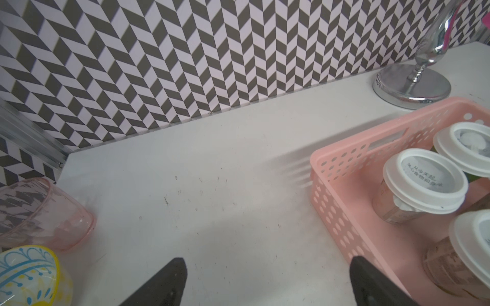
How far ahead of the fingertips, along the approach axis, is the yogurt cup seen at (423, 180)?
9.2 centimeters

Which direction, left or right, aligns the end effector with the yogurt cup seen at (423, 180)?
right

